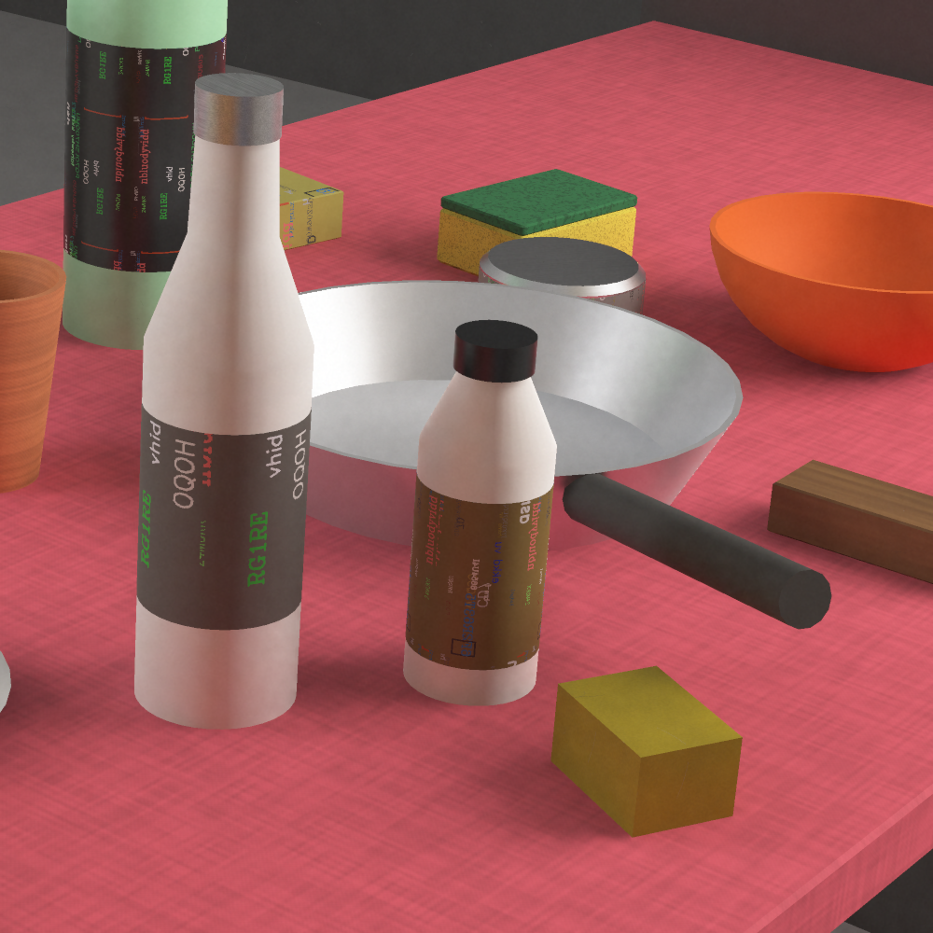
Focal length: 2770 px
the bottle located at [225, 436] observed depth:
37.7 inches
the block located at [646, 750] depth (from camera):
37.1 inches
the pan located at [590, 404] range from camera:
51.7 inches
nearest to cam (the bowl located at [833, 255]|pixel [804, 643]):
pixel [804, 643]
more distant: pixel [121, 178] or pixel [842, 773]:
pixel [121, 178]
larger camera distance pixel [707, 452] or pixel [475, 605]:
pixel [707, 452]
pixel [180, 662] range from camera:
39.1 inches
